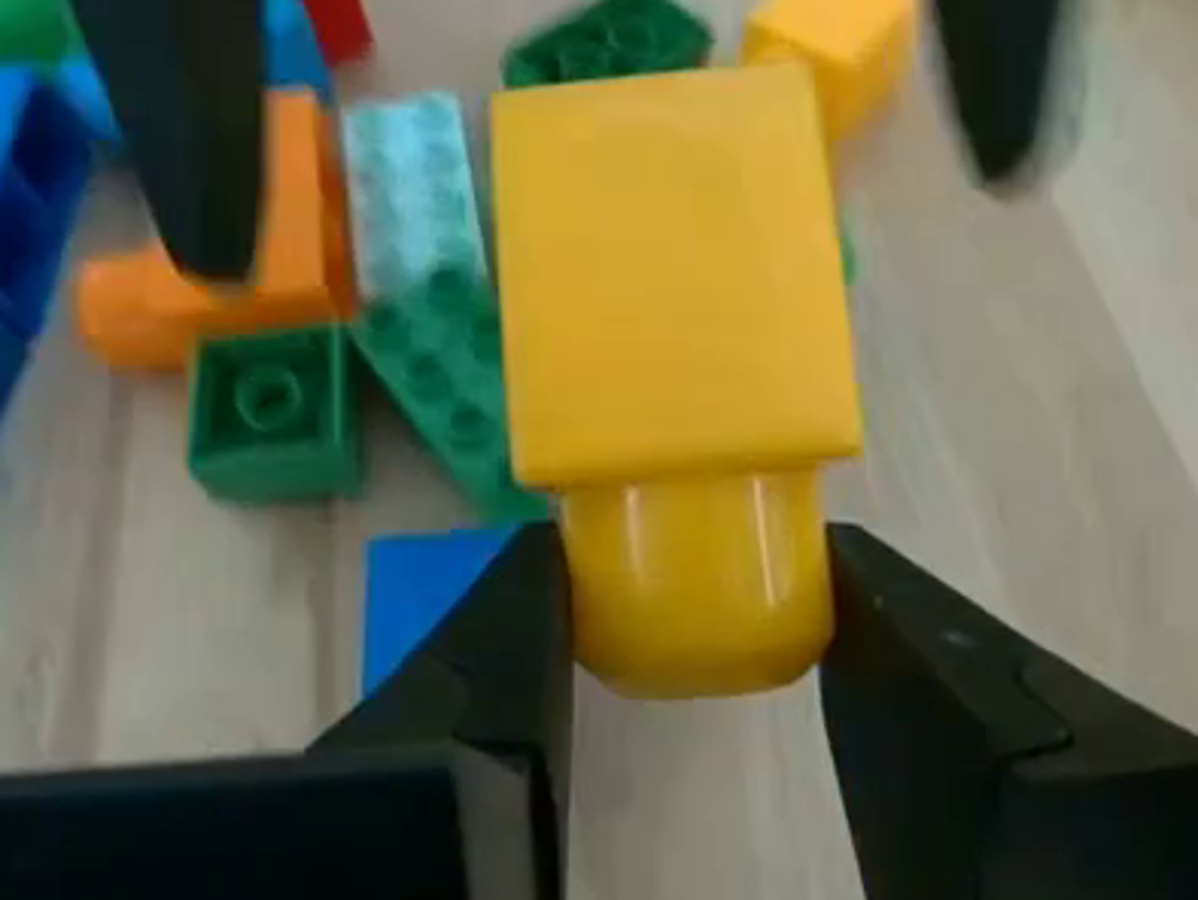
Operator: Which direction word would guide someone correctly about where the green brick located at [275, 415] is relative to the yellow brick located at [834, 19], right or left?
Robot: left
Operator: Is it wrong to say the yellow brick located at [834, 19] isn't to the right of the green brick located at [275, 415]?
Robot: yes
